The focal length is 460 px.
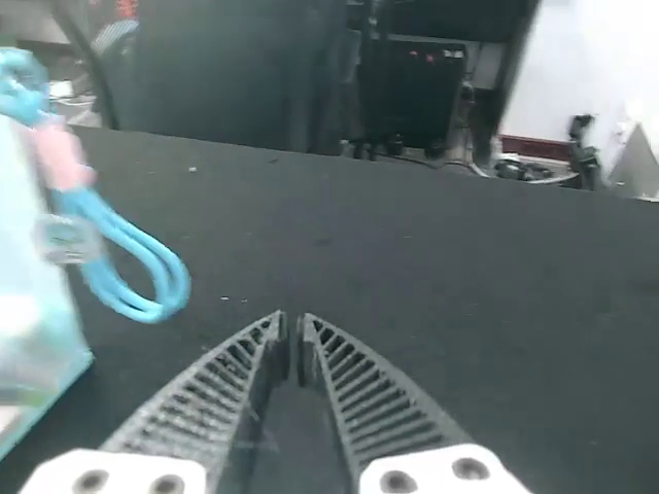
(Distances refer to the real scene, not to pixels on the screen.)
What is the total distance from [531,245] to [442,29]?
4.477 feet

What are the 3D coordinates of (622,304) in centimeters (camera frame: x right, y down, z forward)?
(20.6, 4.1, 33.9)

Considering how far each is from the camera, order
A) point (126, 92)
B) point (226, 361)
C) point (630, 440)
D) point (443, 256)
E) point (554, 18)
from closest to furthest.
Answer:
point (226, 361), point (630, 440), point (443, 256), point (126, 92), point (554, 18)

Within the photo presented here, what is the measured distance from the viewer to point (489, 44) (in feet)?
5.18

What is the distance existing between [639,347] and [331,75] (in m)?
0.73

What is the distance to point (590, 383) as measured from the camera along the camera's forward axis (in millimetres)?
296

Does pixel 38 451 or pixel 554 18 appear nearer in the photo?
pixel 38 451

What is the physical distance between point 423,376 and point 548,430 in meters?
0.08

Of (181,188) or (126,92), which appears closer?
(181,188)

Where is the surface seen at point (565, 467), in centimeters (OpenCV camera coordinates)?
(12.7, 12.3, 26.0)

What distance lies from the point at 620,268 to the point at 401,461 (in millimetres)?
353

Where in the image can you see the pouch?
[27,309]

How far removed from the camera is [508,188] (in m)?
0.43

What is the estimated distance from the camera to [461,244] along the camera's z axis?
1.255ft

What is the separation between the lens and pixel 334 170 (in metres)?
0.46

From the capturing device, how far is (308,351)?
0.12 m

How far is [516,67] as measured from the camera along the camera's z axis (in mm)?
1540

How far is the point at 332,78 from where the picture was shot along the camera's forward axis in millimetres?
894
